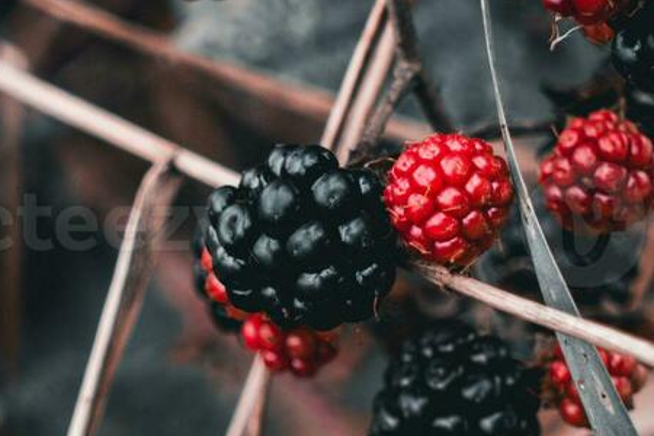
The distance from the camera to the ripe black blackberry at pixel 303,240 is thirteen centimetres.
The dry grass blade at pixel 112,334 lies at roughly seventeen centimetres from the camera.
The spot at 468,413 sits fifteen centimetres from the camera.
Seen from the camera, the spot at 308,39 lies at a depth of twenty-two centimetres.
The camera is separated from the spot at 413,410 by fifteen centimetres.
